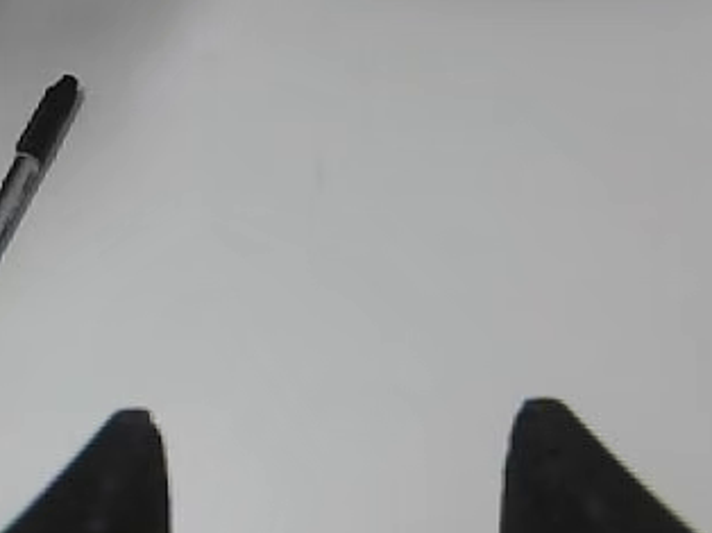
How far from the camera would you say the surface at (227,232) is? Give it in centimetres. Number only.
42.1
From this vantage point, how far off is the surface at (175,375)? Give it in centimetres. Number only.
38.4
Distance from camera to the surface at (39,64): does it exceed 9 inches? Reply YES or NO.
YES
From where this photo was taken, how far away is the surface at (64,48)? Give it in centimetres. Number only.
49.0
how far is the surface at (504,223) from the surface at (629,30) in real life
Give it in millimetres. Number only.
121
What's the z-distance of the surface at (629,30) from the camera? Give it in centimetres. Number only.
47.8
